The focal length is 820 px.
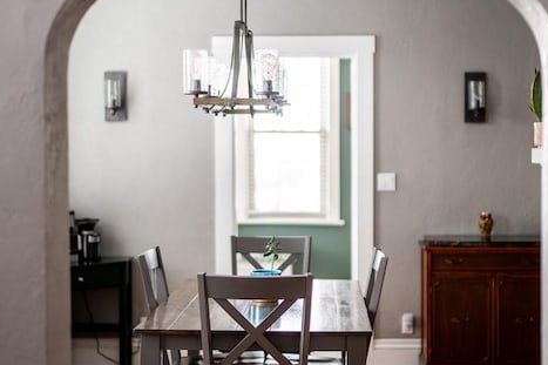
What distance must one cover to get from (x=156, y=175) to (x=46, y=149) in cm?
328

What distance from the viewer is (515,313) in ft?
15.9

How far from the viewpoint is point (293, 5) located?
16.9 feet

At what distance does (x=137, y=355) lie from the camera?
17.3 ft

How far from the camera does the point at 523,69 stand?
512 centimetres

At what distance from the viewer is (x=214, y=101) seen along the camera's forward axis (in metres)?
3.43

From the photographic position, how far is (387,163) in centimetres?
519

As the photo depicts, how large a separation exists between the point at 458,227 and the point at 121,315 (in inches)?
86.6

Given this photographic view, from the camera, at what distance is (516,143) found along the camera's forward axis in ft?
16.9

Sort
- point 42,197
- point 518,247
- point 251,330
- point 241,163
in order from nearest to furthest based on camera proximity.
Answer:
point 42,197 < point 251,330 < point 518,247 < point 241,163

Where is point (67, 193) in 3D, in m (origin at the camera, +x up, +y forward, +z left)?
(-0.03, 2.16, 0.54)

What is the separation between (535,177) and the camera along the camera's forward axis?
203 inches

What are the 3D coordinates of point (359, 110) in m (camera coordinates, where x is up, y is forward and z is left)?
(0.45, 5.17, -0.54)

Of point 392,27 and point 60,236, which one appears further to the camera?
point 392,27

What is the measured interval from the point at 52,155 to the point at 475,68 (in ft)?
12.0

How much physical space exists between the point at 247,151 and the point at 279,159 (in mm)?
281

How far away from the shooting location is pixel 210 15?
5191 millimetres

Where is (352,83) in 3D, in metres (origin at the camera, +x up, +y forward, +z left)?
(0.63, 5.22, -0.50)

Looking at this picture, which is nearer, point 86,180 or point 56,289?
point 56,289

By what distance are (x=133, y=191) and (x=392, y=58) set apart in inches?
73.5

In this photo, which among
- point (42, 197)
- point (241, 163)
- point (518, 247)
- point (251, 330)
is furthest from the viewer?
point (241, 163)

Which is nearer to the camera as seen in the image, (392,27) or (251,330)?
(251,330)

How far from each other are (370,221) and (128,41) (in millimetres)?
1917
